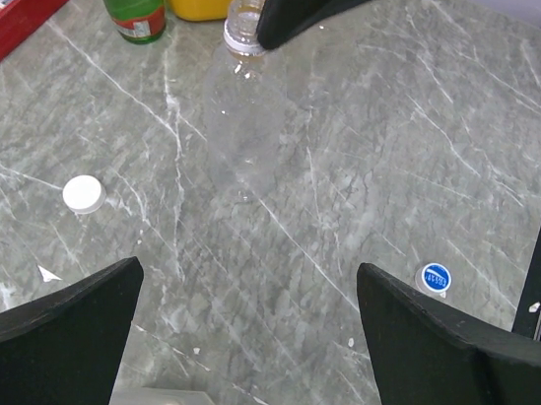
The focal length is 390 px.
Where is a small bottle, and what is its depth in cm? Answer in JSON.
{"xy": [245, 79], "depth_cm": 25.4}
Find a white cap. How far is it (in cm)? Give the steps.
Position in the image: (83, 192)
Edge pixels: (69, 180), (98, 208)
Span in the image = √((98 − 69)² + (208 − 180)²) = 40 px
Physical span ≈ 4.2 cm
Depth = focal length × physical span / span in the image = 390 × 4.2 / 40 = 41.0 cm
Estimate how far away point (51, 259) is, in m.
0.374
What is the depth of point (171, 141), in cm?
43.2
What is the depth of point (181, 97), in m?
0.455
